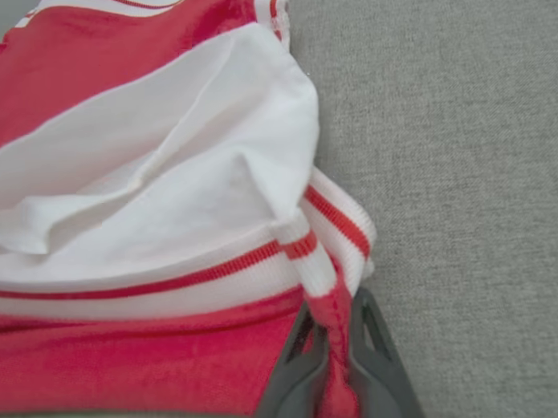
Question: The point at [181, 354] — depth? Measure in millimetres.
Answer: Somewhere near 113 millimetres.

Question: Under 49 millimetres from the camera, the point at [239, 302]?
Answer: Nope

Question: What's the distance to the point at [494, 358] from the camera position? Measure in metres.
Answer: Somewhere near 0.090 metres.

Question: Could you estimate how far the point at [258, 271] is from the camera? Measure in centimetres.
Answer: I'd say 10.5 centimetres.

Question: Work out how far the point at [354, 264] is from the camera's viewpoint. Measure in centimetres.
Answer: Maybe 9.7 centimetres.

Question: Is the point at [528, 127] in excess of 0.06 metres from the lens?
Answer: Yep

